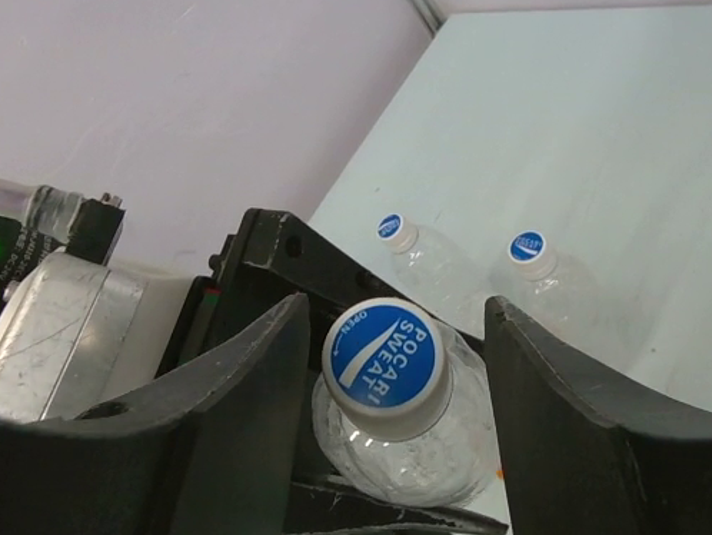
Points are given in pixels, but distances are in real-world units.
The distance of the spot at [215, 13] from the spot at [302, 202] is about 33.1 cm.
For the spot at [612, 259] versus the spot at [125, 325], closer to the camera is the spot at [125, 325].
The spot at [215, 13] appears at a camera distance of 79.4 cm.
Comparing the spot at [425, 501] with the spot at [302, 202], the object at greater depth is the spot at [302, 202].
